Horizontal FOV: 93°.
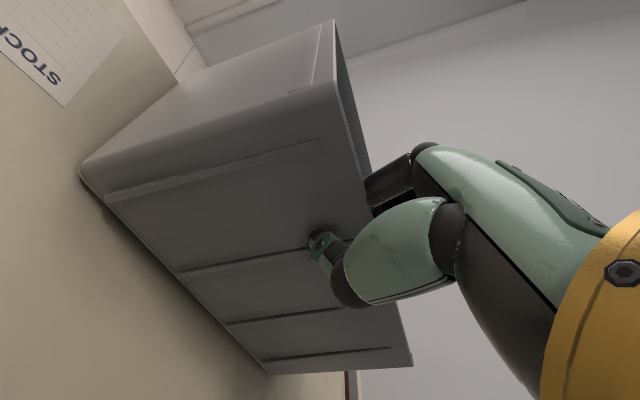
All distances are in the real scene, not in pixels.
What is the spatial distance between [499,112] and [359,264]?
1571 mm

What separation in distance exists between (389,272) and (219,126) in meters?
0.085

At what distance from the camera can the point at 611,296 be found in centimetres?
3.7

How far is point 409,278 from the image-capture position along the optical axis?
0.079 m

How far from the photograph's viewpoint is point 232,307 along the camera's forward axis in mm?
200

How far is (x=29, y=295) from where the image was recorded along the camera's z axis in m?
0.111

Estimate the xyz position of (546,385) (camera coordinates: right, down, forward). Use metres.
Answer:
(0.032, 0.026, 0.043)

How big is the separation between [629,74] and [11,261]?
75.92 inches

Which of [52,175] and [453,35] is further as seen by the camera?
[453,35]

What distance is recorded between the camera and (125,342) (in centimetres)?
14.3

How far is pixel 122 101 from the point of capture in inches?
6.94

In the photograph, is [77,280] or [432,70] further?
[432,70]

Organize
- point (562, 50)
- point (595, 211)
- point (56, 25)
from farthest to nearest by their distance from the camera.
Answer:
1. point (562, 50)
2. point (595, 211)
3. point (56, 25)

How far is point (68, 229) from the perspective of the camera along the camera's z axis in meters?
0.130

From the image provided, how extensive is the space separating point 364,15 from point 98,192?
227.9 centimetres

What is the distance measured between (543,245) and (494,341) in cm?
2.1

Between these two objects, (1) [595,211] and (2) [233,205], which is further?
(1) [595,211]

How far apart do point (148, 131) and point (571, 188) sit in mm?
1285

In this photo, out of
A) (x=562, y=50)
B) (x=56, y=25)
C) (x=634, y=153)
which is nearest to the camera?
(x=56, y=25)

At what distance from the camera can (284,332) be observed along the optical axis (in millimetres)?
217

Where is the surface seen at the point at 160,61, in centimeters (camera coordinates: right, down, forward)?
(-11.6, -10.1, 22.0)

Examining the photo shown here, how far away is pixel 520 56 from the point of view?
1605 mm

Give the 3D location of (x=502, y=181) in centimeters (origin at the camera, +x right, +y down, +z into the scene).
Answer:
(4.4, -0.4, 7.3)
